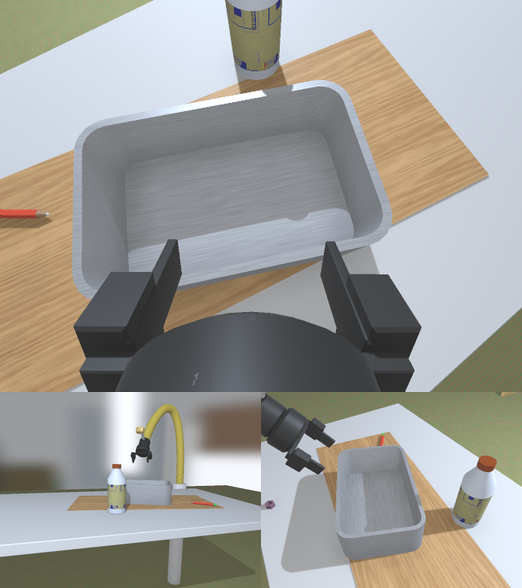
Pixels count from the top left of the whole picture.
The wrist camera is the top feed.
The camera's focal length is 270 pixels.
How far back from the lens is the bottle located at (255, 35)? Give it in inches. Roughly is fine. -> 12 inches
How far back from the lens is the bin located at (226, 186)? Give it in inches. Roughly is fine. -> 12 inches
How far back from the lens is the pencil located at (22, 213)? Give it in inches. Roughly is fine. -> 12 inches
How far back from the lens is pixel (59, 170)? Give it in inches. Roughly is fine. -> 13 inches
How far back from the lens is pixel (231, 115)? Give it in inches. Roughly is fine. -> 11 inches
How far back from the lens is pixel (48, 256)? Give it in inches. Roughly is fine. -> 12 inches
